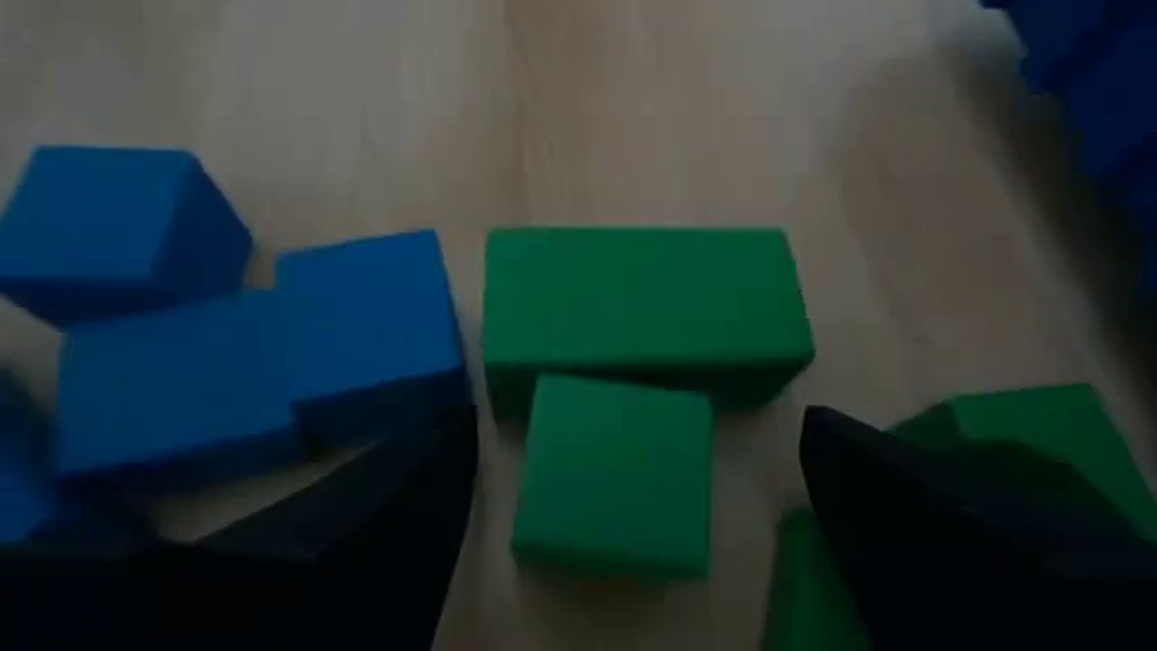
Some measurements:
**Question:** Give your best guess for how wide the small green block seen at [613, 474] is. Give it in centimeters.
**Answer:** Maybe 3.0 cm.

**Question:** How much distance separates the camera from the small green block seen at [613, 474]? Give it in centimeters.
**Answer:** Somewhere near 9.2 cm.

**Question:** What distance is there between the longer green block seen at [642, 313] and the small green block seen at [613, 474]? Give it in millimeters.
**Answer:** They're about 30 mm apart.

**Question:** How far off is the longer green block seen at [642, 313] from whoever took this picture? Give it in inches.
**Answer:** The camera is 4.2 in from the longer green block seen at [642, 313].

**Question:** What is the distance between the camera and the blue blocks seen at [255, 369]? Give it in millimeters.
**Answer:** 101 mm, roughly.

